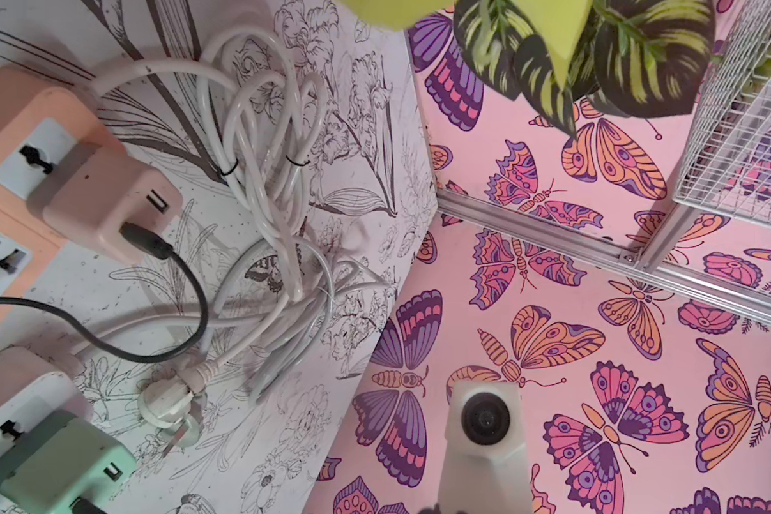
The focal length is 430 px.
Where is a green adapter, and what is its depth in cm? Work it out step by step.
Pixel: (67, 461)
Edges: (18, 439), (106, 500)
Apparent size = √((106 − 18)² + (500 − 439)²) = 107 px
Real size ≈ 5.4 cm
Distance from the camera = focal length × real size / apparent size = 430 × 5.4 / 107 = 21.7 cm
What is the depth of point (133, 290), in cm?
28.9
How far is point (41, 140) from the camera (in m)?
0.190
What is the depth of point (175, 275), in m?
0.318
